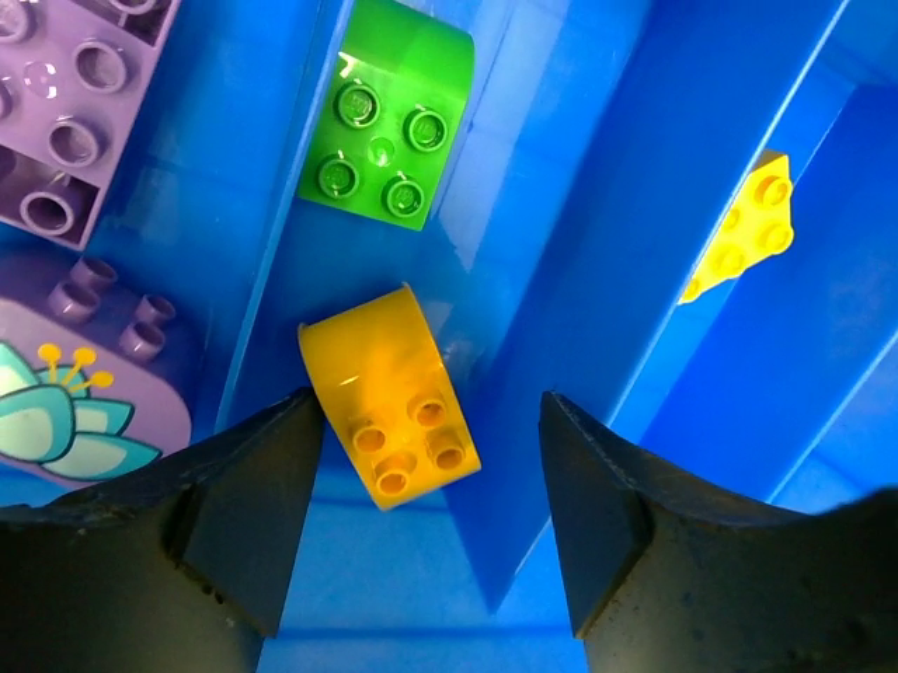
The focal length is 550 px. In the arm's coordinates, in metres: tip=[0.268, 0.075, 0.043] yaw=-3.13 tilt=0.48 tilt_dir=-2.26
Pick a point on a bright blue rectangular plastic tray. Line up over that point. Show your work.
Bright blue rectangular plastic tray: pixel (622, 115)
Spot straight below the gripper: (426, 403)
Offset right in the picture ≈ 0.063 m
Offset up in the picture ≈ 0.067 m
Picture right, in the arm's axes = (cos(yaw), sin(yaw)) = (cos(-3.13), sin(-3.13)) = (-1.000, -0.012)
Picture up, in the arm's axes = (-sin(yaw), cos(yaw)) = (0.012, -1.000)
Move = offset right × picture right + offset up × picture up = 0.063 × (-1.000, -0.012) + 0.067 × (0.012, -1.000) = (-0.062, -0.068) m
Goal = tip + move = (0.268, 0.075) + (-0.062, -0.068) = (0.206, 0.007) m
Distance to move = √((-0.062)² + (-0.068)²) = 0.092 m
Lined up to begin with (within 0.02 m)? 0.092 ≥ 0.02, so no
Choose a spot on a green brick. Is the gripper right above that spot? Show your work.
Green brick: pixel (403, 73)
Spot straight below the gripper: (426, 403)
Offset right in the picture ≈ 0.000 m
Offset up in the picture ≈ 0.080 m
Picture right, in the arm's axes = (cos(yaw), sin(yaw)) = (cos(-3.13), sin(-3.13)) = (-1.000, -0.012)
Picture up, in the arm's axes = (-sin(yaw), cos(yaw)) = (0.012, -1.000)
Move = offset right × picture right + offset up × picture up = 0.000 × (-1.000, -0.012) + 0.080 × (0.012, -1.000) = (0.001, -0.080) m
Goal = tip + move = (0.268, 0.075) + (0.001, -0.080) = (0.269, -0.005) m
Distance to move = √(0.001² + (-0.080)²) = 0.080 m
Lined up (within 0.02 m)? 0.080 ≥ 0.02, so no
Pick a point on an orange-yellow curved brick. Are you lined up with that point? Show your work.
Orange-yellow curved brick: pixel (379, 377)
Spot straight below the gripper: (426, 403)
Offset right in the picture ≈ -0.014 m
Offset up in the picture ≈ 0.015 m
Picture right, in the arm's axes = (cos(yaw), sin(yaw)) = (cos(-3.13), sin(-3.13)) = (-1.000, -0.012)
Picture up, in the arm's axes = (-sin(yaw), cos(yaw)) = (0.012, -1.000)
Move = offset right × picture right + offset up × picture up = -0.014 × (-1.000, -0.012) + 0.015 × (0.012, -1.000) = (0.014, -0.015) m
Goal = tip + move = (0.268, 0.075) + (0.014, -0.015) = (0.282, 0.060) m
Distance to move = √(0.014² + (-0.015)²) = 0.021 m
Lined up (within 0.02 m)? 0.021 ≥ 0.02, so no
